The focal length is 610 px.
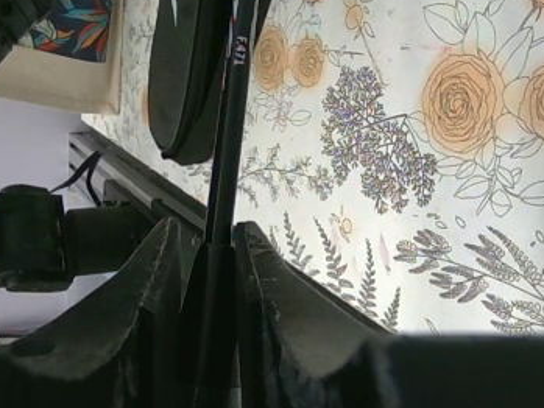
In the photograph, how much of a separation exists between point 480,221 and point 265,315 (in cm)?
17.1

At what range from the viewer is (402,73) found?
0.269 m

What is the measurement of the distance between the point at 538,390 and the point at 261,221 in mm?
351

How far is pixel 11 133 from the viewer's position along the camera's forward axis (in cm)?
78.4

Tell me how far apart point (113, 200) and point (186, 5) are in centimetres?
30.6

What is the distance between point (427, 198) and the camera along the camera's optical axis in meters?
0.263

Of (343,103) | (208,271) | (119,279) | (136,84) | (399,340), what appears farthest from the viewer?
(136,84)

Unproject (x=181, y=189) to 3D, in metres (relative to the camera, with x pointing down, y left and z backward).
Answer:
(-0.012, 0.074, -0.493)

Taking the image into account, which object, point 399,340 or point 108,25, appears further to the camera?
point 108,25

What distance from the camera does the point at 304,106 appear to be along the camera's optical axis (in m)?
0.334

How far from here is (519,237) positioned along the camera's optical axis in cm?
22.7

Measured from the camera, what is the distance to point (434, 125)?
0.838ft

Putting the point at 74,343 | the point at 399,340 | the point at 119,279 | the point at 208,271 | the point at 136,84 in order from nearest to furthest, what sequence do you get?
the point at 399,340 < the point at 74,343 < the point at 119,279 < the point at 208,271 < the point at 136,84

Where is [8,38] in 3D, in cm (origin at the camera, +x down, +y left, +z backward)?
(-6.9, 10.9, -23.9)

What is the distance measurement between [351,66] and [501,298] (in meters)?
0.127

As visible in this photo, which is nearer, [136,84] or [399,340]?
[399,340]

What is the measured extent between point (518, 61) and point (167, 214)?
346 millimetres

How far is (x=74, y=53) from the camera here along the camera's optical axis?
578 mm

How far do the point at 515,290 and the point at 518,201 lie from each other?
0.106 ft

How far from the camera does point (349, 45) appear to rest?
297mm

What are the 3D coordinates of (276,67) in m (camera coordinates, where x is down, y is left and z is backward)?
(-0.080, -0.002, -0.355)

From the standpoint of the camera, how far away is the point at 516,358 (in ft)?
0.115

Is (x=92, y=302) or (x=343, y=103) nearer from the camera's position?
(x=92, y=302)
